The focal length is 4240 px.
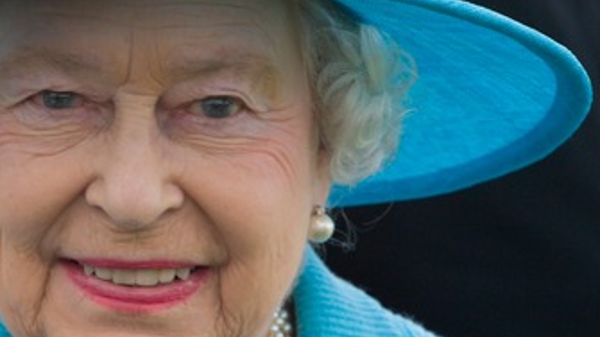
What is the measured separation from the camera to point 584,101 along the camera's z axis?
17.1 feet

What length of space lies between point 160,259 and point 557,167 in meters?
2.09

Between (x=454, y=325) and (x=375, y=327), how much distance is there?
118 centimetres

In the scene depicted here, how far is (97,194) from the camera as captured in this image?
4.69m

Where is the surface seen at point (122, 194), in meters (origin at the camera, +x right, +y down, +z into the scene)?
(-0.19, 0.03, 4.64)

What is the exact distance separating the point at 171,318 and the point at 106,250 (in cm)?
12

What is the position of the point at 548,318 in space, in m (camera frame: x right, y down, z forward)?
(0.39, 0.24, 6.73)

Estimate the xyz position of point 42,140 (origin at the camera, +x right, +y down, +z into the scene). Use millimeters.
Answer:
(-289, -31, 4758)

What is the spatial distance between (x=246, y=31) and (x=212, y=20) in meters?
0.07

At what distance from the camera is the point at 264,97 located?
486 centimetres

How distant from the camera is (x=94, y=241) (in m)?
4.71

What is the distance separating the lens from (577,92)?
5187 millimetres

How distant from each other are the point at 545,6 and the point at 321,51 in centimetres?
175

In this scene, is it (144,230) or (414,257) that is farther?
(414,257)

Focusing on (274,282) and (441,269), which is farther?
(441,269)

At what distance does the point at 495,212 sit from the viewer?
22.0ft

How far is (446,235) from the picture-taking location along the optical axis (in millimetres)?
6683

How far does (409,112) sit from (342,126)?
0.42 m

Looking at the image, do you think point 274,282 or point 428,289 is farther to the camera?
point 428,289

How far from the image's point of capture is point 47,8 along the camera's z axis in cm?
473

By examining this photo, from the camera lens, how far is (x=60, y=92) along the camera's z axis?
477cm
